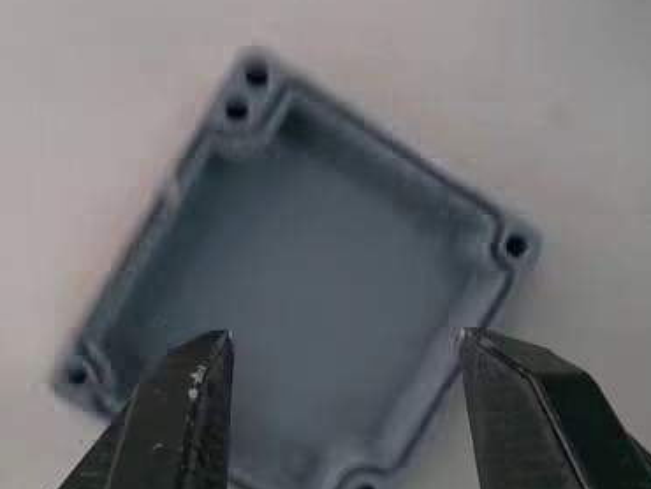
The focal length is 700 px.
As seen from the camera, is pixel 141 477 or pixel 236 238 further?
pixel 236 238

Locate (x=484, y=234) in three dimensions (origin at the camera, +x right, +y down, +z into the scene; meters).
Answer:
(0.032, -0.002, 0.143)

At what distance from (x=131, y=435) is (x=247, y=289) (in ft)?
0.242

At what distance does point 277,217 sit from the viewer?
141 mm

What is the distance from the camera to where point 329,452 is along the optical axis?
0.463ft

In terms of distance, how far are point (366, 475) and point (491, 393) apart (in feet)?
0.190

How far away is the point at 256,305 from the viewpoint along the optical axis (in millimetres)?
140

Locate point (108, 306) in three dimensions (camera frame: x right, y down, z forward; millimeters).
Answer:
(-41, 12, 128)

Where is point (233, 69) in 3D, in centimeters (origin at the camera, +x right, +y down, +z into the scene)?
(-1.9, -3.5, 14.2)

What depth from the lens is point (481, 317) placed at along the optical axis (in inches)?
5.77

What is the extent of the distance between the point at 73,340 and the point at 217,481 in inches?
2.84

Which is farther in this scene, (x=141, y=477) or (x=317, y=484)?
(x=317, y=484)

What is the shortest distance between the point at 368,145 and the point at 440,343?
0.044 metres

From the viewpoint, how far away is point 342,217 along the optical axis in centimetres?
14.3

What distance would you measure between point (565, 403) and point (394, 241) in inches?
2.98

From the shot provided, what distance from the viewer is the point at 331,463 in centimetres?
14.0

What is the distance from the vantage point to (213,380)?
0.264ft

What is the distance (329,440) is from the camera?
141 millimetres

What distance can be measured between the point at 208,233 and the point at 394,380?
0.162ft

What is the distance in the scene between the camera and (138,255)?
130mm
